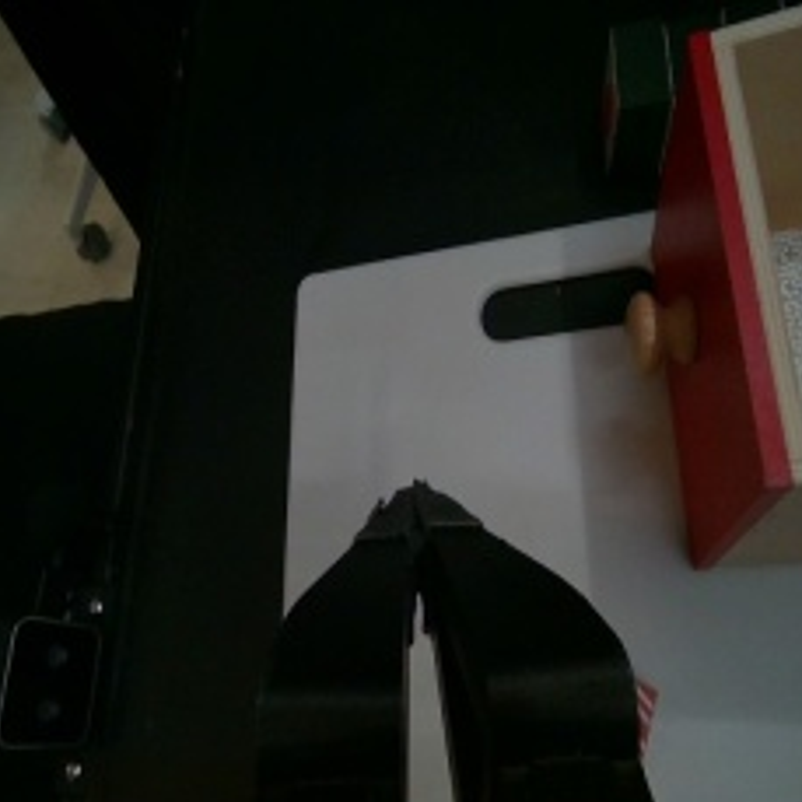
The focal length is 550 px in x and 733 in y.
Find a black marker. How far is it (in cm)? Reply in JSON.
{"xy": [572, 309], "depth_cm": 26.6}
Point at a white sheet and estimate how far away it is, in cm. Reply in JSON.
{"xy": [467, 386], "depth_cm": 26.8}
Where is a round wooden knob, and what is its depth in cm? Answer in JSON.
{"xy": [653, 323], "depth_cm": 19.4}
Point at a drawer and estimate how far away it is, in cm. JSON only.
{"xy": [789, 218], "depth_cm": 23.9}
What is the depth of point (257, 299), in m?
0.321
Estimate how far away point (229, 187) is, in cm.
35.6
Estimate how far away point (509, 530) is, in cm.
24.3
